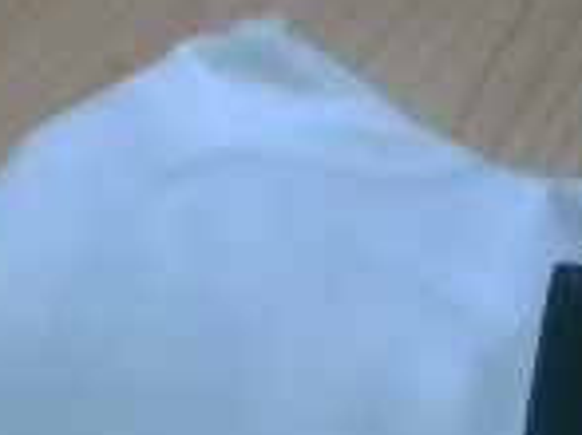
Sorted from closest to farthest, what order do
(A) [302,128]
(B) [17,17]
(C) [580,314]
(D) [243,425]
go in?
(C) [580,314] < (D) [243,425] < (A) [302,128] < (B) [17,17]

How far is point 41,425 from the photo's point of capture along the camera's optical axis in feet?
0.510

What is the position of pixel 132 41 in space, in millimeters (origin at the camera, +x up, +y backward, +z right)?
(56, -272, -51)

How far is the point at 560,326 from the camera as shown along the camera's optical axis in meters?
0.100

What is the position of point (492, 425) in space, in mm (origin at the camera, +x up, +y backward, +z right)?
(-39, -166, 37)

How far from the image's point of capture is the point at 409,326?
0.587ft

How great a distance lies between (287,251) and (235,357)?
0.091 ft

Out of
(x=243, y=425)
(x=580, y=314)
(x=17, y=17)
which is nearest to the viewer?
(x=580, y=314)

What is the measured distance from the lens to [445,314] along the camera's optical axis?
181mm

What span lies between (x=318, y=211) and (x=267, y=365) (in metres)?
0.039

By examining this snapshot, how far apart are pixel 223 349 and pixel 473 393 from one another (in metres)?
0.048

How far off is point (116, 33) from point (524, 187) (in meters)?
0.141

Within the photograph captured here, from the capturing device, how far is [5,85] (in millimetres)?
259

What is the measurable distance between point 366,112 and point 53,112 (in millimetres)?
94

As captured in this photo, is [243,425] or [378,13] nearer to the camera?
[243,425]

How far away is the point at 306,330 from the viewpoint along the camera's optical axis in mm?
176

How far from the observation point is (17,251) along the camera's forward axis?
174mm

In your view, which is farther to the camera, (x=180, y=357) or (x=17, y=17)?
(x=17, y=17)

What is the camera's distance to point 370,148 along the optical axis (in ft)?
0.693

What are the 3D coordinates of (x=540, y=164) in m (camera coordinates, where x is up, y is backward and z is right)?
(0.014, -0.242, 0.065)

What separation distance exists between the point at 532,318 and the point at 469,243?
2.1 cm

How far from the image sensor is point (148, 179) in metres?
0.187

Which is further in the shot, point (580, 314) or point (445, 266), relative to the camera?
point (445, 266)
